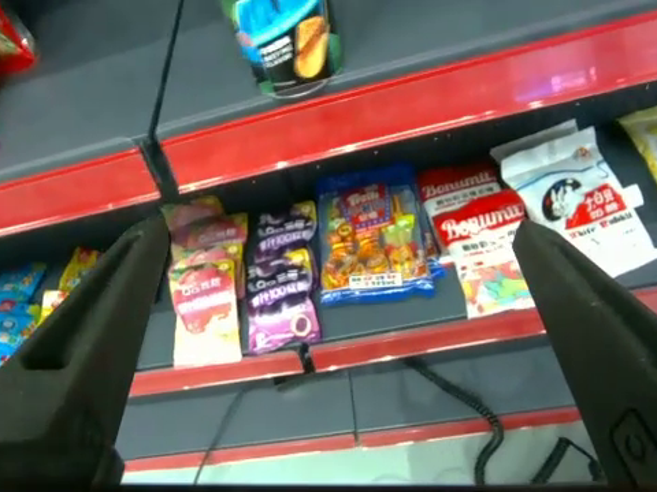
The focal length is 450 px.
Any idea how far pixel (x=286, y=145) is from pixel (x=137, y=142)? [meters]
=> Approx. 0.116 meters.
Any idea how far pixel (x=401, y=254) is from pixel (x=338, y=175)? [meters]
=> Approx. 0.189 meters.
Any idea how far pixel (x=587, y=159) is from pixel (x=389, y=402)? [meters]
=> Approx. 0.607 meters.
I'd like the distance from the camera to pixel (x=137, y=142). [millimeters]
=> Approx. 334 millimeters.
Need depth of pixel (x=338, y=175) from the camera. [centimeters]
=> Approx. 77.0 centimeters.
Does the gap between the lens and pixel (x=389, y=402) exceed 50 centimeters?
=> Yep.
